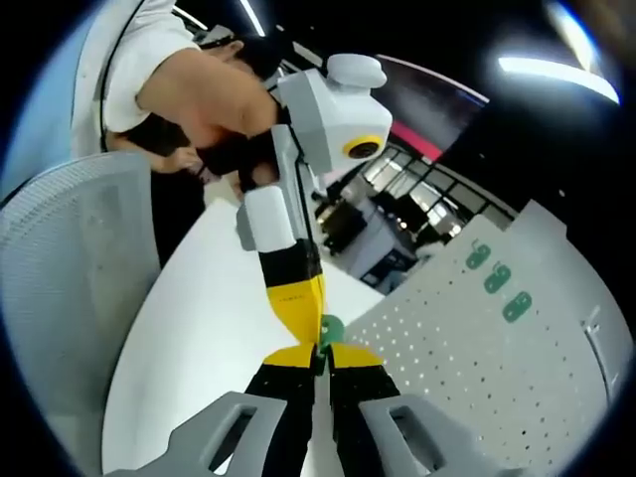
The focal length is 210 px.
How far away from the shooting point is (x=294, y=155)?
0.382ft

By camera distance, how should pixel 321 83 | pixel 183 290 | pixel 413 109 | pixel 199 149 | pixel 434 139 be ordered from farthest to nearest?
pixel 413 109
pixel 434 139
pixel 183 290
pixel 199 149
pixel 321 83

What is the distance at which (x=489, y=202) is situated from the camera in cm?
298.1

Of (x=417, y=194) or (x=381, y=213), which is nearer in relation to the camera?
(x=381, y=213)

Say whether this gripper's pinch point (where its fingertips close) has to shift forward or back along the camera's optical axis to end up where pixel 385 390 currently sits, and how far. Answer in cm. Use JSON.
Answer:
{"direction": "back", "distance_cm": 6.8}

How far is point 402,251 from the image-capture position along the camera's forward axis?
2.21 meters

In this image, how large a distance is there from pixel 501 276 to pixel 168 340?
17.42 inches

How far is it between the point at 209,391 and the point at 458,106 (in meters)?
0.88

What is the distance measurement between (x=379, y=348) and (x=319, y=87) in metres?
0.36

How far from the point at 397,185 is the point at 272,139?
529.1 cm

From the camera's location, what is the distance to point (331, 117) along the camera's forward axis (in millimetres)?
99

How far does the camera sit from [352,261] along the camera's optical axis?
8.170 ft

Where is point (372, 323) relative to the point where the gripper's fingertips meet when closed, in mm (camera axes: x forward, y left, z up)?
(235, -81, -88)

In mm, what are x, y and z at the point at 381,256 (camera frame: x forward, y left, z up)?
(2229, -644, -120)

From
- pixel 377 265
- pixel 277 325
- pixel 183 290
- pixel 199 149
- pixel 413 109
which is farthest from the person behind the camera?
pixel 377 265

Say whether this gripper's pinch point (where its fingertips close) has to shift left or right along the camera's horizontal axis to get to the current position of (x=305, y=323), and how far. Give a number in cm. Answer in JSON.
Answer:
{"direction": "left", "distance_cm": 2.0}

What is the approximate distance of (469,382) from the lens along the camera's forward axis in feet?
0.56

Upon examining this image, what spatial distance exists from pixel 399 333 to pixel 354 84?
33.4 centimetres

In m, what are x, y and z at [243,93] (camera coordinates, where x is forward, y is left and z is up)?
(0.096, 0.047, 0.092)

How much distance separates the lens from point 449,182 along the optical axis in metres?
3.92

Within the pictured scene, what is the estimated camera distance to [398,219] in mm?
2772

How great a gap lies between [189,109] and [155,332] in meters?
0.25

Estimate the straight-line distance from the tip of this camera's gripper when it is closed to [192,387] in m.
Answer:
0.20

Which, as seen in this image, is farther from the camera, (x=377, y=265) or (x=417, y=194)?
(x=417, y=194)

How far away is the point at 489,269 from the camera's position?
0.23 metres

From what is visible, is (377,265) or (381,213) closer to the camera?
(377,265)

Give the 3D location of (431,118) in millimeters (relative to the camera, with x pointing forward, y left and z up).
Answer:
(499, -340, 394)
